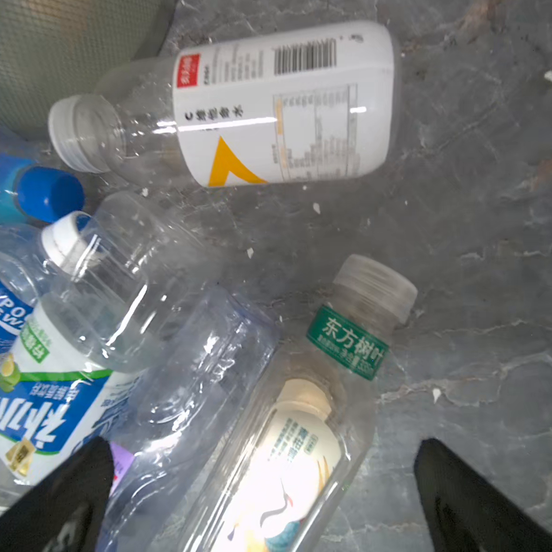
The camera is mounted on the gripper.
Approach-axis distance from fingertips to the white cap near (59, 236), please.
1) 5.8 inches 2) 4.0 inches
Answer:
2
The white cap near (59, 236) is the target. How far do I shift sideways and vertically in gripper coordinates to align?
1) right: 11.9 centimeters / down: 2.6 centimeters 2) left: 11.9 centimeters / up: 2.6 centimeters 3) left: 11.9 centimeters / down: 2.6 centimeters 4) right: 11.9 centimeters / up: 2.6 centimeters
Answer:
2
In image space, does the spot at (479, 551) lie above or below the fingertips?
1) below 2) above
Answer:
1
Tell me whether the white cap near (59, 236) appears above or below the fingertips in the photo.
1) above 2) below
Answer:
1
